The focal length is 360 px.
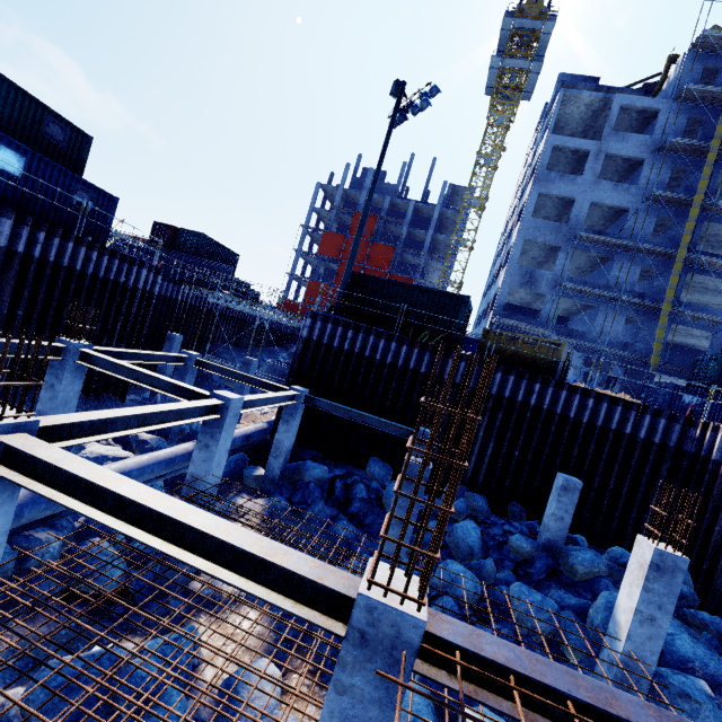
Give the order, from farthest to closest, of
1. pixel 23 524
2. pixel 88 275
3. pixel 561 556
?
pixel 88 275
pixel 561 556
pixel 23 524

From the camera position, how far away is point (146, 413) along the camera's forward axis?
6422 millimetres

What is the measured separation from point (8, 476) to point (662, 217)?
3829 cm

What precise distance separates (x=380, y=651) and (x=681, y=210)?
3725cm

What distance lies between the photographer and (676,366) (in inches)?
1070

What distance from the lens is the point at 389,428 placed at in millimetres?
13312

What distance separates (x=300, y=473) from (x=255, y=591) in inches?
448

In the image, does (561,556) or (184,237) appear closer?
(561,556)

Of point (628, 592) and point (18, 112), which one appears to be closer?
point (628, 592)

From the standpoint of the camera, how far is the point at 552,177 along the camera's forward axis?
2948 centimetres

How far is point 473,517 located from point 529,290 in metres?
22.0

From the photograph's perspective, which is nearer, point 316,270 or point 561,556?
point 561,556

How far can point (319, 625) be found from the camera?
325 centimetres

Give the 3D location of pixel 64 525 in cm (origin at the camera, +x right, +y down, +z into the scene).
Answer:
(-699, 388, 852)

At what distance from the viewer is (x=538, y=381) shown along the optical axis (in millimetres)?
14375

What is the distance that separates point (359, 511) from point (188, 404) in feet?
26.4

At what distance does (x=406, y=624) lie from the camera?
2.98 meters

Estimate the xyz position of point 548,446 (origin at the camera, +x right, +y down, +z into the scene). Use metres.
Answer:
(7.39, 3.35, 14.20)

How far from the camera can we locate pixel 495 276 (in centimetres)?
3731

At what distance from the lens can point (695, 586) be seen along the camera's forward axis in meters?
11.5

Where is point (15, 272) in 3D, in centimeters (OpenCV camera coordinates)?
(-1160, -297, 1211)

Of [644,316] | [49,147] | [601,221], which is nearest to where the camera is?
[49,147]

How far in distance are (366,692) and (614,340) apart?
106ft
